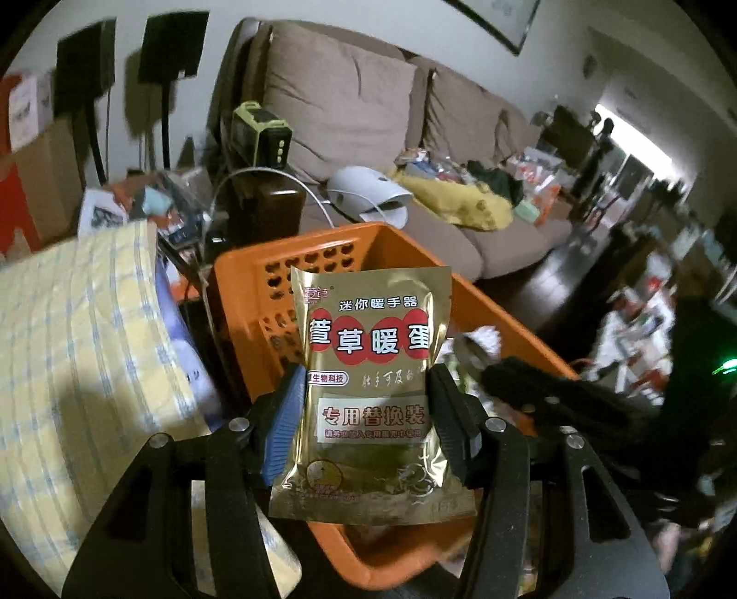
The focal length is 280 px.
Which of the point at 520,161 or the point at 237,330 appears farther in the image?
the point at 520,161

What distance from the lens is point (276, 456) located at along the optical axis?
73 mm

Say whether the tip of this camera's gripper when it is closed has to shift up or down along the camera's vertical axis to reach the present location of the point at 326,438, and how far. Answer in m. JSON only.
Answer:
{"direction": "down", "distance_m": 0.023}

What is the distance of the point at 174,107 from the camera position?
0.642 m

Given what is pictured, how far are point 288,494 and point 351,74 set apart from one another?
960mm

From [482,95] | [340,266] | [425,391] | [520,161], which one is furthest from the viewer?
[520,161]

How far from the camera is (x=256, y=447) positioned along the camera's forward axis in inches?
2.76

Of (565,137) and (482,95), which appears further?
(565,137)

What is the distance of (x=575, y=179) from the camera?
1.860 metres

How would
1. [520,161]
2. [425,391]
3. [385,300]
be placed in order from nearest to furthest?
[425,391], [385,300], [520,161]

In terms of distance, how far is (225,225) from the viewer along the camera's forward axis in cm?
47.1

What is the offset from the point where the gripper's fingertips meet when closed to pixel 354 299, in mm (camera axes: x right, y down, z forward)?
(-5, -34, 2)

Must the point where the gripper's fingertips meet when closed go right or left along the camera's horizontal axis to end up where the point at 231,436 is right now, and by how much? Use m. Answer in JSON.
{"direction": "left", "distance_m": 0.040}

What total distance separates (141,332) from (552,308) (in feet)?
6.014

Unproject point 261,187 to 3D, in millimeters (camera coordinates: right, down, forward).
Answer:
(-149, -155, 365)

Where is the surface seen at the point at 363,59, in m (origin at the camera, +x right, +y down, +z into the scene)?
(-0.008, -0.763, 0.682)

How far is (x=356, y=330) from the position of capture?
0.125 meters

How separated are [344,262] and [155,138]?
0.914 m

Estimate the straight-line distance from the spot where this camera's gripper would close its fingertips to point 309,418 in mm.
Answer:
35

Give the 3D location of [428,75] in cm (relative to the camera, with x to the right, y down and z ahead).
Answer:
(25.1, -89.7, 88.0)

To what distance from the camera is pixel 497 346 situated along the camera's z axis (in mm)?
250

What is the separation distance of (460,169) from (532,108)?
1.693m

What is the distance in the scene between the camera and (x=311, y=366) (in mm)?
120

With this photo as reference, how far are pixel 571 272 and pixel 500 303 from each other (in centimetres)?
125.2

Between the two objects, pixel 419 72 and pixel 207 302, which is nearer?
pixel 207 302

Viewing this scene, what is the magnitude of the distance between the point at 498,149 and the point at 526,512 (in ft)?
5.342

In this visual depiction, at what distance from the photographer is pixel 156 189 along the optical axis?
19.18 inches
